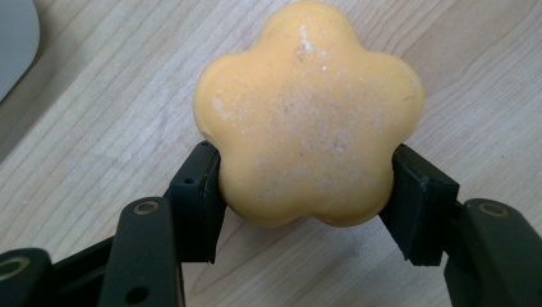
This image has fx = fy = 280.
Input: Estimate the distance that separates the orange flower-shaped soap at pixel [309, 115] and the point at [410, 204].
Output: 3.5 cm
Input: Is the orange flower-shaped soap at pixel [309, 115] at less than 3 cm from the camera? Yes or no?
Output: No
Input: depth from camera for the point at [390, 122]
Output: 7.1 cm
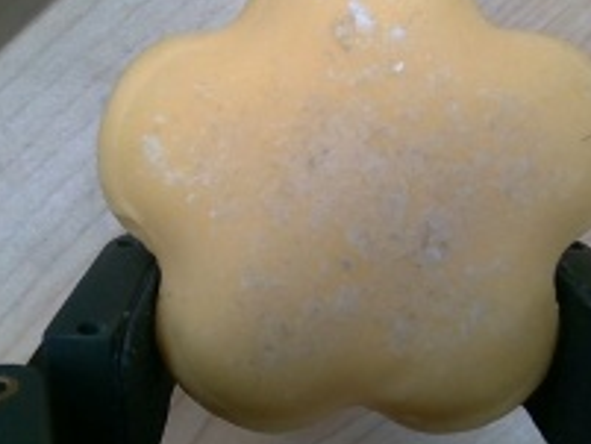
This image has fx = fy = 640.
Input: Estimate the distance that separates the point at [16, 342] and the soap at pixel [360, 177].
Output: 9.6 cm
Input: Is the point at [283, 142] at less than 17 cm from the camera? Yes or no?
Output: Yes
Input: depth from camera for the soap at pixel [360, 177]
Output: 7.1 cm
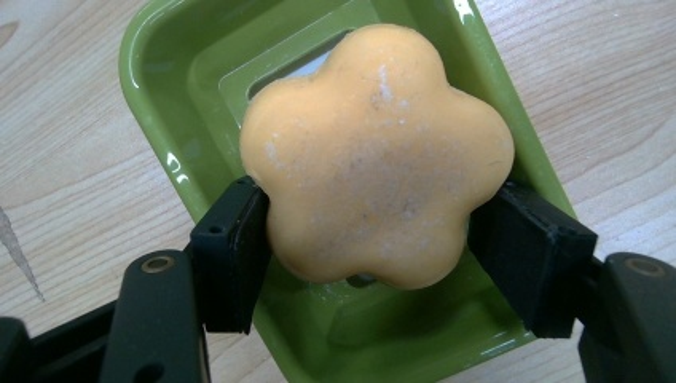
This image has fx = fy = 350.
Input: Estimate the distance that separates the point at [201, 211] and the green soap dish at pixel [160, 64].
Output: 4.7 cm
Input: Is the green soap dish at pixel [160, 64] at less than 20 cm from the camera? Yes or no?
Output: Yes
Input: depth from camera for the orange flower-shaped soap at pixel [375, 160]
Output: 7.1 cm
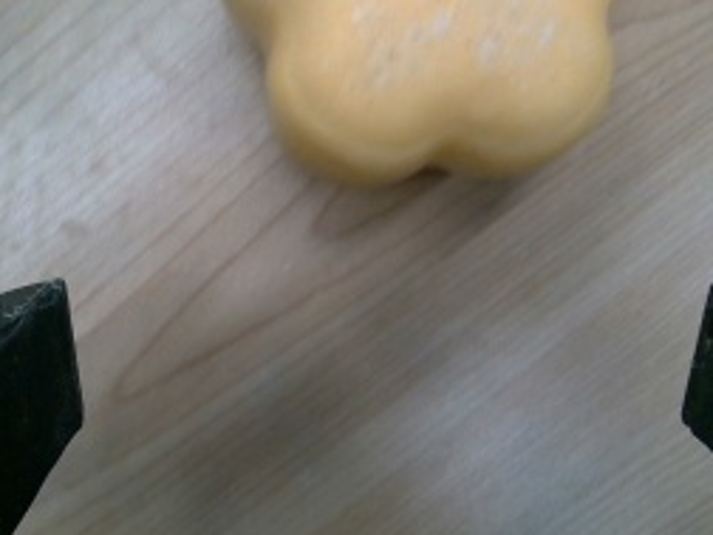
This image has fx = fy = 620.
Input: Estimate the distance that separates the point at [425, 329] and the table at pixel [284, 493].
Output: 4.3 cm
Input: Is the table at pixel [284, 493] at less than 6.7 cm from the camera? Yes or no?
Output: No
Input: depth from camera for the point at [165, 321]
Output: 11.6 cm
